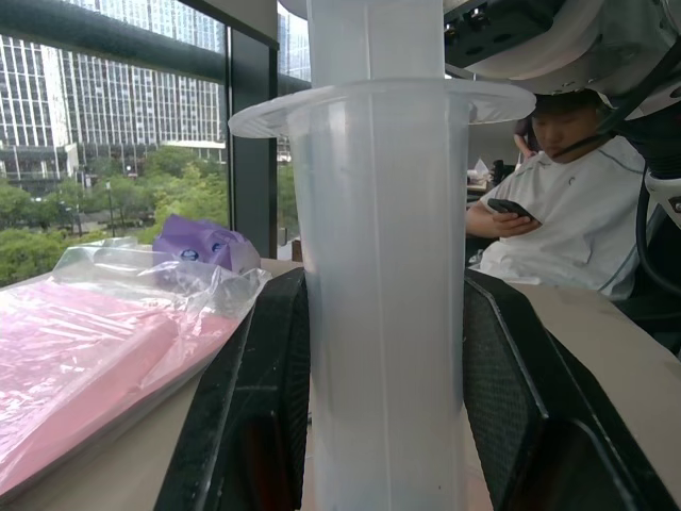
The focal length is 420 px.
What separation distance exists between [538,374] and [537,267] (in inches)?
38.60

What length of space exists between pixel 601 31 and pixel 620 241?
2.964ft

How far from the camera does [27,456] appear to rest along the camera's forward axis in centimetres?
20.7

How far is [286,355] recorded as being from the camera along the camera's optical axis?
6.6cm

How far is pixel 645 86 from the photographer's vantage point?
0.19 metres

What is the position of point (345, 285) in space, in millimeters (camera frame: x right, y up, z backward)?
(1, -6, -81)

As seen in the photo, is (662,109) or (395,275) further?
(662,109)

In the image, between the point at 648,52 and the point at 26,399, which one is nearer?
the point at 648,52

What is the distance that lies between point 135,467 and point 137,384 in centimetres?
5.1

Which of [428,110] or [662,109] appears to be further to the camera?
[662,109]

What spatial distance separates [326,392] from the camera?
9.0 centimetres

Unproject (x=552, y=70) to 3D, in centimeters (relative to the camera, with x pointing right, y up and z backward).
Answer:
(9.1, 7.9, -17.8)

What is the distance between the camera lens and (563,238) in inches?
36.89

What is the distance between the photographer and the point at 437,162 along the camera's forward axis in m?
0.08

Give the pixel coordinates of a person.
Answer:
(564,212)

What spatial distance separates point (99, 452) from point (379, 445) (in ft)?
0.78

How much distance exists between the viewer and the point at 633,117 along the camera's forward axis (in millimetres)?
233

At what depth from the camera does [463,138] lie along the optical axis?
8.3cm
